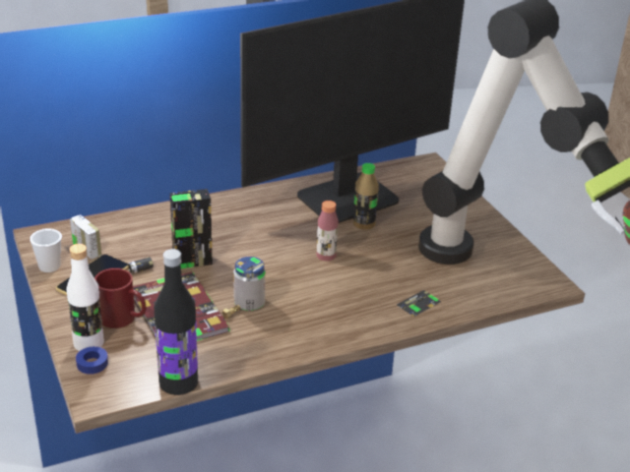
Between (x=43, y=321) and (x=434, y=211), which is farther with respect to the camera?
(x=434, y=211)

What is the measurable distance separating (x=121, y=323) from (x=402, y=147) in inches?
43.78

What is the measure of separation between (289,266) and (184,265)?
0.237 m

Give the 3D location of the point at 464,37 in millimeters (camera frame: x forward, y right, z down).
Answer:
(5087, 758, -1008)

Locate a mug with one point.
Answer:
(118, 298)

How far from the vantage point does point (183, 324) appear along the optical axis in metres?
1.816

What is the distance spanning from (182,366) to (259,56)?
0.704 metres

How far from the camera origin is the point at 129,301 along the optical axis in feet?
6.718

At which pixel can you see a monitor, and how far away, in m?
(346, 92), 2.339 m

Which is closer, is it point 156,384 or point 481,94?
point 156,384

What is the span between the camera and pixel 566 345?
351.9 cm

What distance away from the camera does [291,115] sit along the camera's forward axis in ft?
7.493

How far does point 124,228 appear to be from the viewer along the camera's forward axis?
2.373 meters

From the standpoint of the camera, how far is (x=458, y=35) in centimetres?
244.7

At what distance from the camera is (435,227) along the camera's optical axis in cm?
229.2

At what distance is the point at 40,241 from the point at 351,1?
981 millimetres

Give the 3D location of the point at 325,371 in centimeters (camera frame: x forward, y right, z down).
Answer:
(321.7, 3.3, 43.5)

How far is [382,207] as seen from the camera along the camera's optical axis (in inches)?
97.74

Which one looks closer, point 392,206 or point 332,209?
point 332,209
